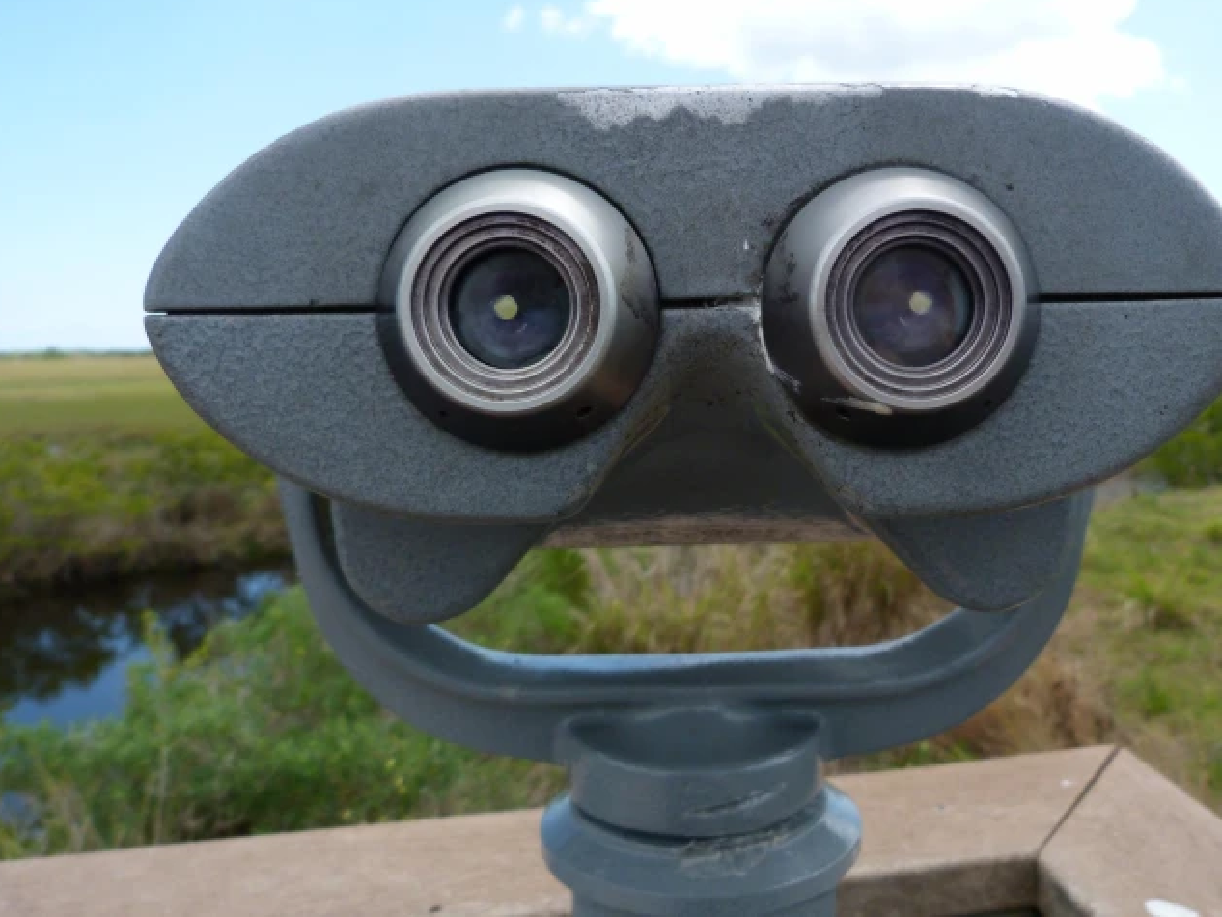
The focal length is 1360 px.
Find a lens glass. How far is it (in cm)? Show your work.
Position in the image: (510, 307)
Edge pixels: (452, 325), (566, 292)
Span in pixels = √((566 − 452)² + (325 − 292)²) = 119 px
Physical span ≈ 1.9 cm
Depth = focal length × physical span / span in pixels = 1360 × 1.9 / 119 = 21.7 cm
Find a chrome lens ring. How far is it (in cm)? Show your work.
Position in the image: (583, 334)
Edge pixels: (400, 232), (638, 385)
Span in pixels = √((638 − 400)² + (385 − 232)²) = 283 px
Physical span ≈ 4.5 cm
Depth = focal length × physical span / span in pixels = 1360 × 4.5 / 283 = 21.6 cm
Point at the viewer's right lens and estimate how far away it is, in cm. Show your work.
Position in the image: (912, 305)
Edge pixels: (894, 248), (931, 365)
Span in pixels = √((931 − 894)² + (365 − 248)²) = 123 px
Physical span ≈ 2.0 cm
Depth = focal length × physical span / span in pixels = 1360 × 2.0 / 123 = 22.1 cm
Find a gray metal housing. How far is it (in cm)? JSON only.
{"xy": [709, 365], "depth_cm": 23.9}
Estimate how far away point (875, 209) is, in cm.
21.6
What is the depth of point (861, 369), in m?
0.22
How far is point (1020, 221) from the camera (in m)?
0.23
